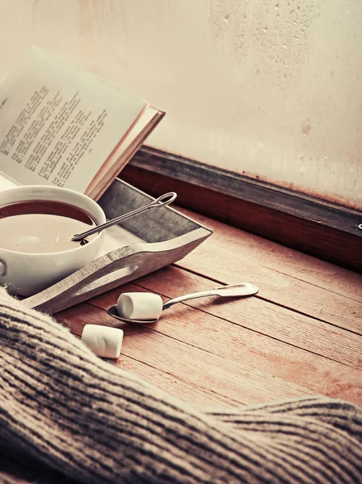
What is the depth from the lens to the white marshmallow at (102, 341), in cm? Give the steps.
Edges: (81, 337), (122, 344)
Physical size across the line of sight: about 4.3 cm
Apparent size = sqrt((122 - 81)^2 + (344 - 337)^2) = 42 px
Focal length: about 560 px
Distance = focal length * physical size / apparent size = 560 * 4.3 / 42 = 57.3 cm
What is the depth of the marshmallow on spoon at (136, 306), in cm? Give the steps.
Edges: (116, 306), (162, 306)
Physical size across the line of sight: about 5.3 cm
Apparent size = 162 - 116 = 46 px
Distance = focal length * physical size / apparent size = 560 * 5.3 / 46 = 64.5 cm
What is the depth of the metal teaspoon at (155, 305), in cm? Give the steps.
Edges: (109, 307), (254, 295)
Physical size across the line of sight: about 18.0 cm
Apparent size = sqrt((254 - 109)^2 + (307 - 295)^2) = 145 px
Distance = focal length * physical size / apparent size = 560 * 18.0 / 145 = 69.5 cm
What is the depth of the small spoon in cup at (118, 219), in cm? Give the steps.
Edges: (74, 241), (176, 194)
Physical size across the line of sight: about 13.3 cm
Apparent size = sqrt((176 - 74)^2 + (241 - 194)^2) = 112 px
Distance = focal length * physical size / apparent size = 560 * 13.3 / 112 = 66.5 cm
